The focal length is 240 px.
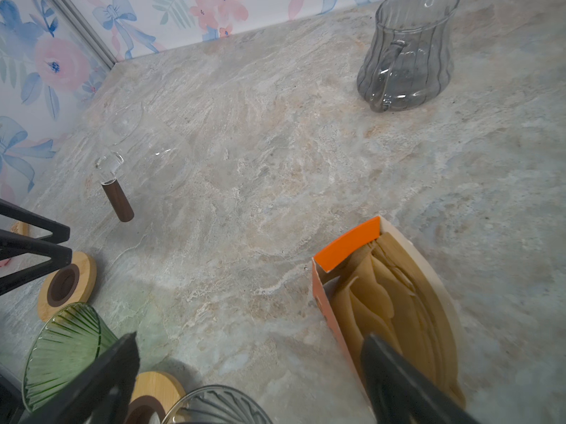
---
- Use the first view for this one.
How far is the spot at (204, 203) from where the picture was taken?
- 35.3 cm
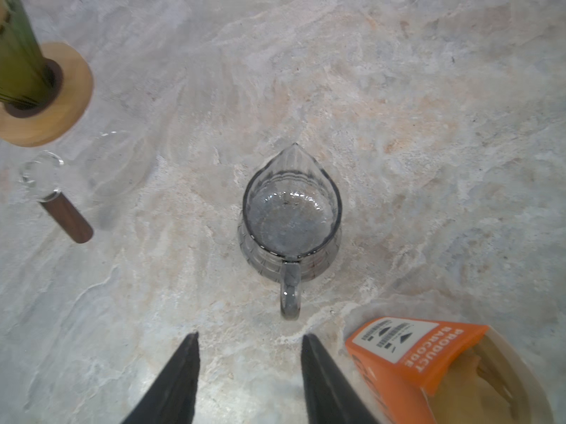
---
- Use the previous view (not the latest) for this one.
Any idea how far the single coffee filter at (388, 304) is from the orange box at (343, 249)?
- 3.9 cm
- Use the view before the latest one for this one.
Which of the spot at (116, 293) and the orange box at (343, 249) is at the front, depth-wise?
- The orange box at (343, 249)
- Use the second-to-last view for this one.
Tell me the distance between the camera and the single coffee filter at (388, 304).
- 15.0 cm
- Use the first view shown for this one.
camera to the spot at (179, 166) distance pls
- 40.0 cm
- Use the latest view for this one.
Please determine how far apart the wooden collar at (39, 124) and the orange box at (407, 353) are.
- 32.9 cm
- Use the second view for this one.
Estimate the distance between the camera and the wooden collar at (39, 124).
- 17.7 cm
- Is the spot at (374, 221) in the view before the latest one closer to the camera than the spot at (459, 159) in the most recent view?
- Yes
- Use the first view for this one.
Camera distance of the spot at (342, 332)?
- 14.8 cm
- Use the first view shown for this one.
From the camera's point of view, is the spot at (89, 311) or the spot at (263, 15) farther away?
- The spot at (263, 15)
